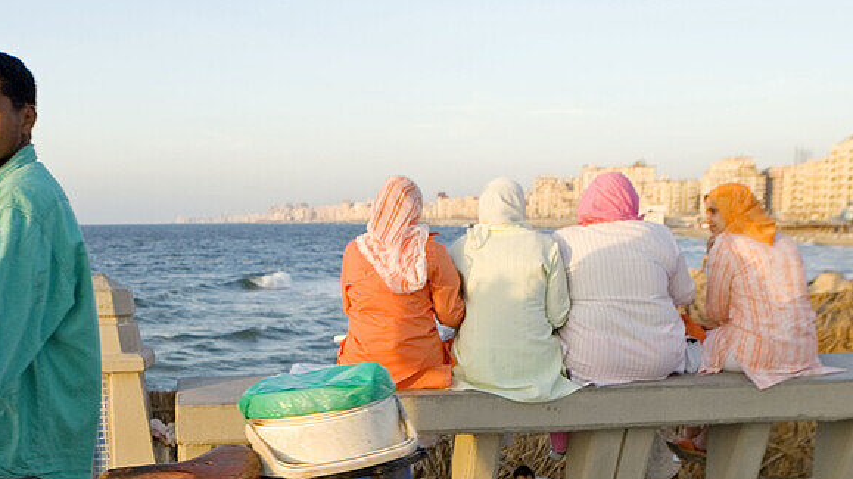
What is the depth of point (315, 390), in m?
2.326
